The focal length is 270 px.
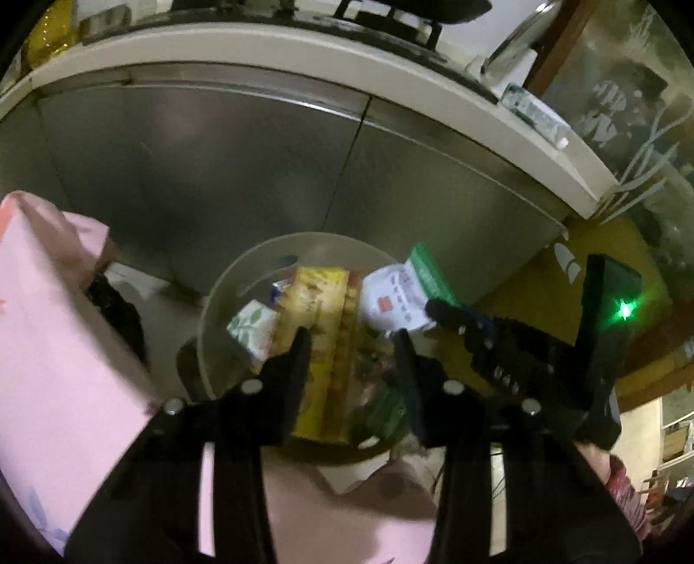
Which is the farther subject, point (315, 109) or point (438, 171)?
point (438, 171)

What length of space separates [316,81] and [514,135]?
23.5 cm

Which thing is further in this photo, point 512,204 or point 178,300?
point 178,300

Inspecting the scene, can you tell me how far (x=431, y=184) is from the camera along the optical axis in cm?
31.6

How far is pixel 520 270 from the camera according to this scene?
1.568 ft

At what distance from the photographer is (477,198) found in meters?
0.324

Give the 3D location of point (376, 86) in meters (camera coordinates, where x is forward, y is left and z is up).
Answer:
(0.224, -0.028, 0.194)

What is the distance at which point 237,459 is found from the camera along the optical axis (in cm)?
5.0

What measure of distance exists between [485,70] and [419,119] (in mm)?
377

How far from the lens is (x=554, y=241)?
404 millimetres

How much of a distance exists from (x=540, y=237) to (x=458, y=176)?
0.678 ft

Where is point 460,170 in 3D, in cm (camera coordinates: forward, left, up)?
(29.7, -13.9, 13.1)

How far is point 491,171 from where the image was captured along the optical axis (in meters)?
0.294

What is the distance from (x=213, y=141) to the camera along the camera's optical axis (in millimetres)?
288

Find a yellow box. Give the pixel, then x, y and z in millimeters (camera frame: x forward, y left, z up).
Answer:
(319, 330), at (219, 26, -46)

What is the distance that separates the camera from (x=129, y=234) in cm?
45.8

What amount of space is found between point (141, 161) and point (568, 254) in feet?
2.500

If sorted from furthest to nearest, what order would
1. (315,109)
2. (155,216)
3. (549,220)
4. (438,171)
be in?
(155,216), (549,220), (438,171), (315,109)
